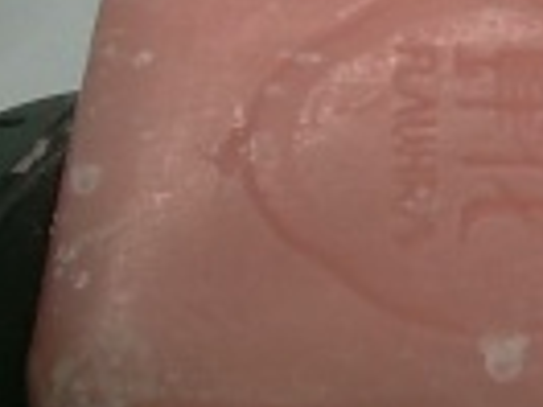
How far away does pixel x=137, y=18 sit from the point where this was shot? 8.2 centimetres
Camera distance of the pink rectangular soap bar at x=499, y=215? 7.1 centimetres
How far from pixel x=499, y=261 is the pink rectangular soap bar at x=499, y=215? 0.4 centimetres
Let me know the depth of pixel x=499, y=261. 7.0 centimetres
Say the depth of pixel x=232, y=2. 8.1 centimetres
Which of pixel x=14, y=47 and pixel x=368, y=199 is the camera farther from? pixel x=14, y=47
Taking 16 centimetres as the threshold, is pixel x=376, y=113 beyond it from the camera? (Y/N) N
